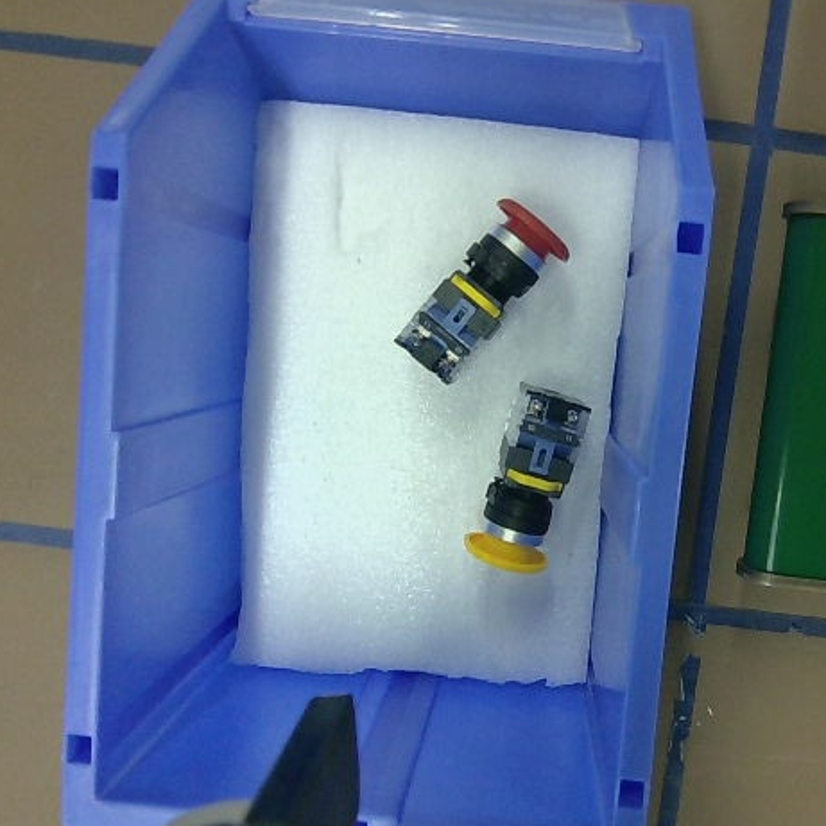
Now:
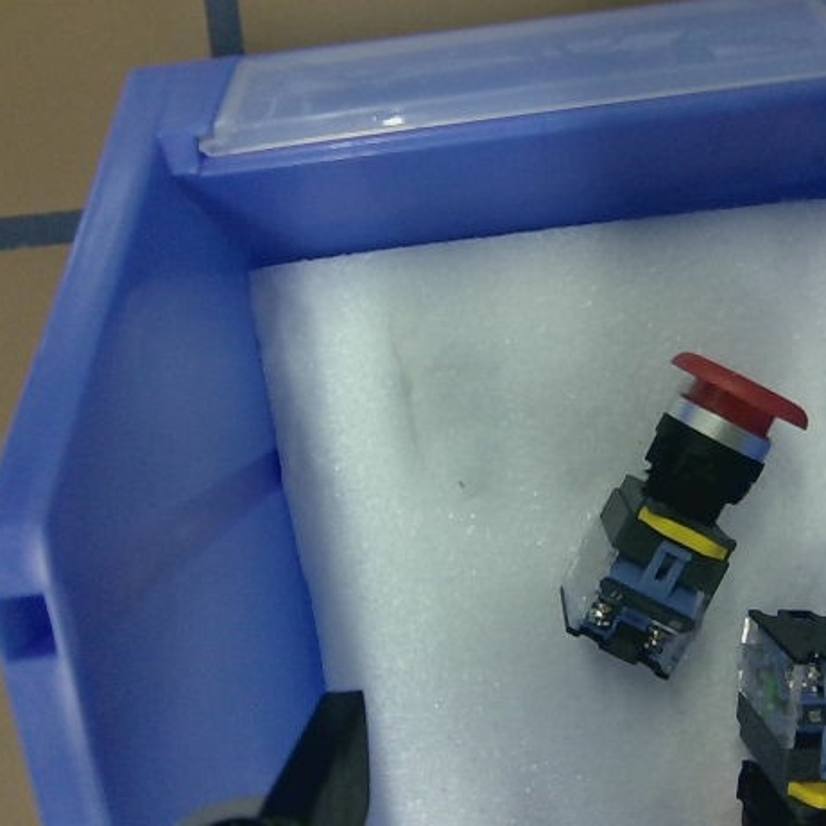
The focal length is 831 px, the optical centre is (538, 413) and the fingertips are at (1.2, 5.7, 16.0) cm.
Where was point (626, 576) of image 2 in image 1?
[435, 315]
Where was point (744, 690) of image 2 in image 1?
[506, 432]
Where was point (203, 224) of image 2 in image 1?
[239, 60]
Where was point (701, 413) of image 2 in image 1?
[508, 234]
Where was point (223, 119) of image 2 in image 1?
out of view
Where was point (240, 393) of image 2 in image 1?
[237, 167]
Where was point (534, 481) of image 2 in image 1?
[405, 268]
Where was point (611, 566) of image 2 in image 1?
[428, 308]
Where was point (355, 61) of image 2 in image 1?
out of view
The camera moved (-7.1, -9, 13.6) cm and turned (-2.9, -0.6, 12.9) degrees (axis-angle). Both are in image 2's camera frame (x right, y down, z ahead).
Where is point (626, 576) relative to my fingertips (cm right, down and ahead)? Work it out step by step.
In image 1: (435, 315)
Lens distortion: small
Without the rotation = (435, 315) rotated by (2.9, 0.6, -12.9) degrees = (419, 297)
Parallax in y = 297 - 576 = -279 px
Pixels from centre = 297 - 413 = -116 px
Depth = (focal length * move down - pixels from centre * move ahead) / parallax = (831 * (-9) - (-116) * 13.6) / (-279) = (-7479 - (-1577.6)) / (-279) = -5901.4 / (-279) = 21.2 cm
Right of the camera = (x - centre x) * depth / focal length = (626 - 538) * 21.2 / 831 = 2.2 cm
Down from the camera = (y - centre y) * depth / focal length = (576 - 413) * 21.2 / 831 = 4.2 cm
From the fingertips = (right, down, depth) - fingertips = (2.2, 4.2, 21.2) - (1.2, 5.7, 16.0) = (1.0, -1.5, 5.2) cm
Between the fingers? no
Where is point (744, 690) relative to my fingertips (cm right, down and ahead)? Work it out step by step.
In image 1: (506, 432)
Lens distortion: small
Without the rotation = (506, 432) rotated by (2.9, 0.6, -12.9) degrees = (515, 396)
Parallax in y = 396 - 690 = -294 px
Pixels from centre = 396 - 413 = -17 px
Depth = (focal length * move down - pixels from centre * move ahead) / parallax = (831 * (-9) - (-17) * 13.6) / (-294) = (-7479 - (-231.2)) / (-294) = -7247.8 / (-294) = 24.7 cm
Right of the camera = (x - centre x) * depth / focal length = (744 - 538) * 24.7 / 831 = 6.1 cm
Down from the camera = (y - centre y) * depth / focal length = (690 - 413) * 24.7 / 831 = 8.2 cm
From the fingertips = (right, down, depth) - fingertips = (6.1, 8.2, 24.7) - (1.2, 5.7, 16.0) = (4.9, 2.5, 8.7) cm
Between the fingers? no
